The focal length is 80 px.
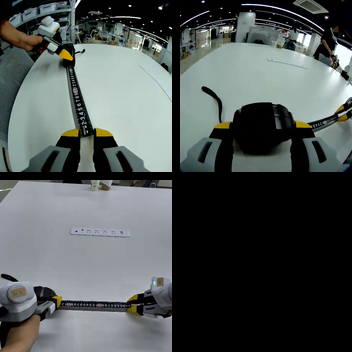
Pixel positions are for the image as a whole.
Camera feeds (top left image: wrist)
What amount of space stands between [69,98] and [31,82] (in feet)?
0.526

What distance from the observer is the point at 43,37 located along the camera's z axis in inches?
7.22

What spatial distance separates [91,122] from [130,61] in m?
0.409

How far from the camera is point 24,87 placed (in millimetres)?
193

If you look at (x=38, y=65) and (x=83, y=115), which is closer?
(x=83, y=115)

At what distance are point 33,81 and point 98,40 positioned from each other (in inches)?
186.87

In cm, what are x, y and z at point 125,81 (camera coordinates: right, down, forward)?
(13.1, -1.8, 22.7)

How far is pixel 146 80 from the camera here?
0.809 feet

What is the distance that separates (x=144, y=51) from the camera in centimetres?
366.7

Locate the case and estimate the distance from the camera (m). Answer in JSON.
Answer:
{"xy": [71, 48], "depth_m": 0.249}

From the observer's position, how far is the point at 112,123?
0.127 m

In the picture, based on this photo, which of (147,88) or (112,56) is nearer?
(147,88)

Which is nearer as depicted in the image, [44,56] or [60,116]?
[60,116]

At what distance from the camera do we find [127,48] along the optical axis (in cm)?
67.4

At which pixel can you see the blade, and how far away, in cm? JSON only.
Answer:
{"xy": [76, 98], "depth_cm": 15.6}

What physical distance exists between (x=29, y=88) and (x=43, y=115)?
0.115m

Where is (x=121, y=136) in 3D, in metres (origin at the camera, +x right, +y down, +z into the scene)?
(0.066, 0.092, 0.106)

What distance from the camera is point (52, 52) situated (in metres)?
0.254

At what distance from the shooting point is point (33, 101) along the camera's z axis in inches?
6.16
